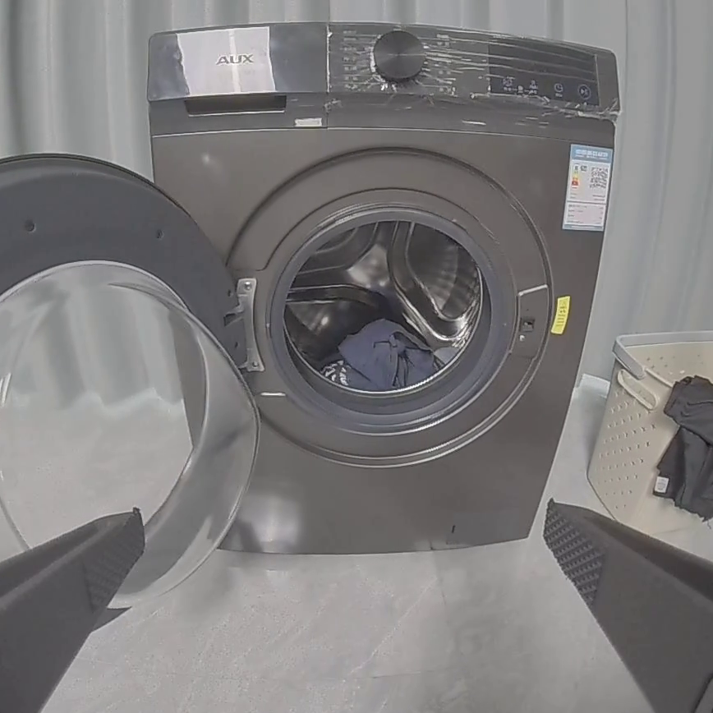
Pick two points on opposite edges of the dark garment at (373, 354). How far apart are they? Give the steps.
Physical size: about 17.2 cm
Edge pixels: (341, 356), (433, 353)
Size in the image = sqrt((433 - 341)^2 + (356 - 353)^2) = 92 px
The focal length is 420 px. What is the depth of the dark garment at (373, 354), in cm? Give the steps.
Depth = focal length * physical size / size in the image = 420 * 17.2 / 92 = 78.5 cm
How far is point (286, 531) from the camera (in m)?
0.682
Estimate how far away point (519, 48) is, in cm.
43.9
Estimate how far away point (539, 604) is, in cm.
58.8
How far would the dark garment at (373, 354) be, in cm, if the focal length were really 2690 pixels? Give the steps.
Depth = focal length * physical size / size in the image = 2690 * 17.2 / 92 = 502.9 cm
